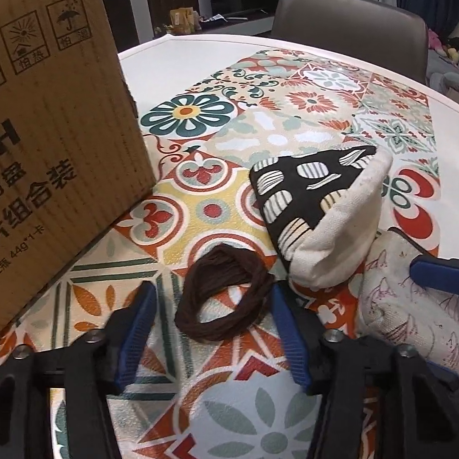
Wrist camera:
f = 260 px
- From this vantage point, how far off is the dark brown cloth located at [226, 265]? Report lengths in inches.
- 5.2 inches
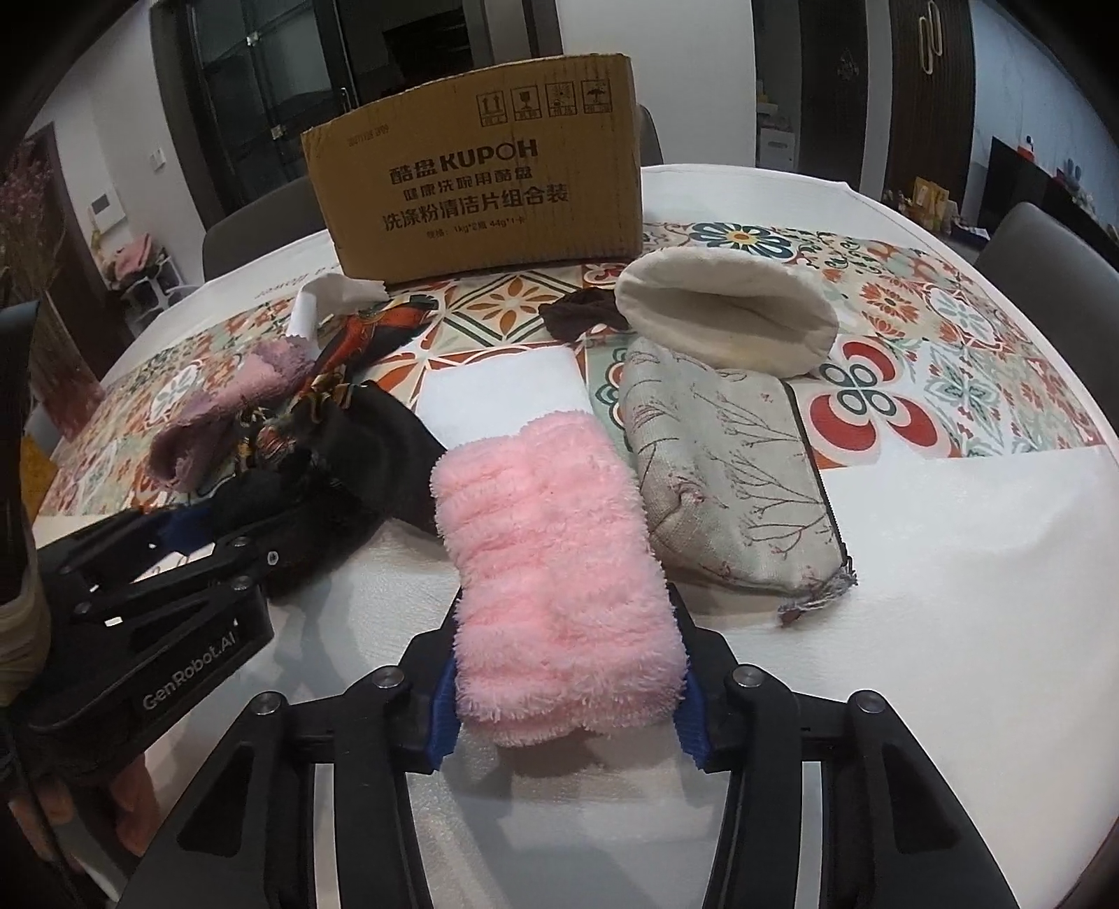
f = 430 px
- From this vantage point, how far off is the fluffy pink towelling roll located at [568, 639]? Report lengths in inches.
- 3.4 inches
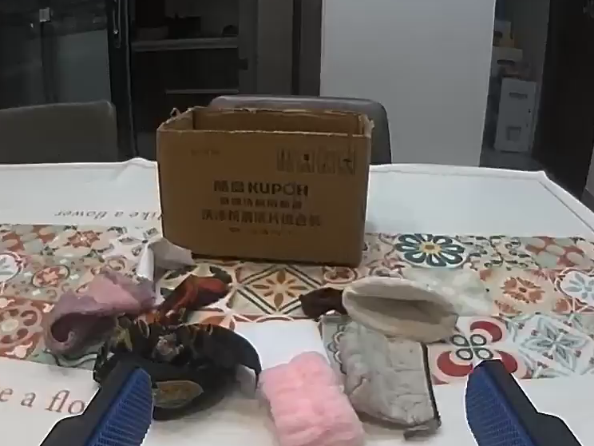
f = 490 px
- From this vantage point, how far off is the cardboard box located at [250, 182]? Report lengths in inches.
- 20.8 inches
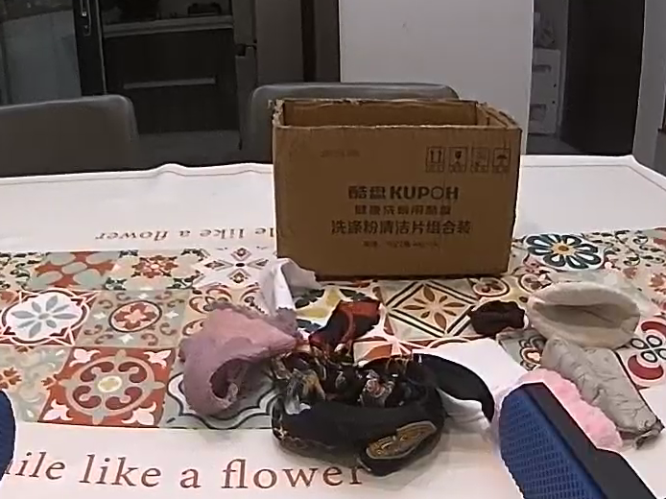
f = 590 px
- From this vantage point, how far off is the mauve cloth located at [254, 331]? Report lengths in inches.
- 17.9 inches
